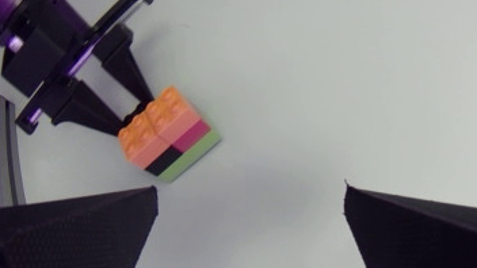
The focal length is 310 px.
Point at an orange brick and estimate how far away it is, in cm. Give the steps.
Position in the image: (172, 115)
Edge pixels: (155, 129), (185, 101)
Span in pixels = √((185 - 155)² + (129 - 101)²) = 41 px
Real span ≈ 3.1 cm
Depth = focal length × real span / span in pixels = 310 × 3.1 / 41 = 23.4 cm
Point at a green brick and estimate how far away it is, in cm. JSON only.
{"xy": [195, 152], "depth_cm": 25.2}
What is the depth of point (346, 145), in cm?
23.7
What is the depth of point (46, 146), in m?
0.346
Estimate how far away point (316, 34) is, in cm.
29.9
